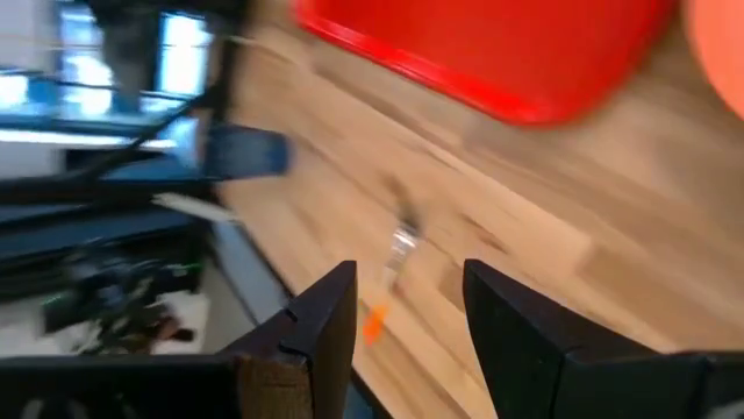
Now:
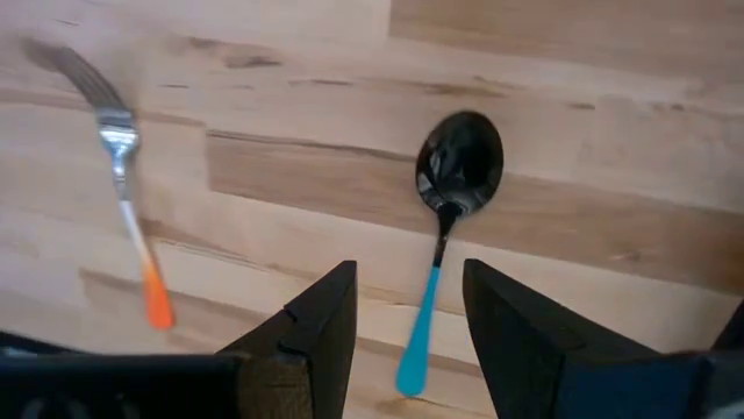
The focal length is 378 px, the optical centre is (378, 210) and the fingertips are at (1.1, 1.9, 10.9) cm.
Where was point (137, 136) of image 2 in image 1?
[417, 244]
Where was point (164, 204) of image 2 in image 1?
[409, 282]
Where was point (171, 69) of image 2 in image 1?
[448, 223]
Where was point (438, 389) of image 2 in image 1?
out of view
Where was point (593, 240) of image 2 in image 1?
out of view
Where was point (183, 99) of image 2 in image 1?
[446, 240]
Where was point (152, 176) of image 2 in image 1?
[412, 266]
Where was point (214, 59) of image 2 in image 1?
[473, 232]
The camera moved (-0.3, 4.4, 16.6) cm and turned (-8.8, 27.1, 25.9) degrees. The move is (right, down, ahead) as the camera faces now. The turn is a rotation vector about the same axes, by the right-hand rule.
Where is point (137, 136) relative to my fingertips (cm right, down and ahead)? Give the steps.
Same point in image 1: (417, 244)
Lens distortion: small
Corrected for the turn = (417, 244) rotated by (8.8, -27.1, -25.9) degrees = (236, 208)
Shift in x = 236 − 137 = 99 px
Pixels from centre = 236 − 378 = -142 px
Depth = (focal length × move right − pixels from centre × move ahead) ÷ shift = (378 × (-0.3) − (-142) × 16.6) ÷ 99 = (-113.4 − (-2357.2)) ÷ 99 = 2243.8 ÷ 99 = 22.7 cm
Right of the camera = (x − centre x) × depth ÷ focal length = (137 − 378) × 22.7 ÷ 378 = -14.5 cm
Down from the camera = (y − centre y) × depth ÷ focal length = (136 − 210) × 22.7 ÷ 378 = -4.4 cm
Offset = (right, down, depth) − fingertips = (-14.5, -4.4, 22.7) − (1.1, 1.9, 10.9) = (-15.6, -6.3, 11.8) cm
Between the fingers? no
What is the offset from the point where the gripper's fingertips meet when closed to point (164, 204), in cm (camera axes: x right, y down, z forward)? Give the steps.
Same point in image 1: (409, 282)
Lens distortion: small
Corrected for the turn = (409, 282) rotated by (8.8, -27.1, -25.9) degrees = (247, 247)
Shift in x = 247 − 164 = 83 px
Pixels from centre = 247 − 378 = -131 px
Depth = (focal length × move right − pixels from centre × move ahead) ÷ shift = (378 × (-0.3) − (-131) × 16.6) ÷ 83 = (-113.4 − (-2174.6)) ÷ 83 = 2061.2 ÷ 83 = 24.8 cm
Right of the camera ≈ -14.2 cm
Down from the camera ≈ -0.4 cm
Offset = (right, down, depth) − fingertips = (-14.2, -0.4, 24.8) − (1.1, 1.9, 10.9) = (-15.3, -2.3, 13.9) cm
Between the fingers? no
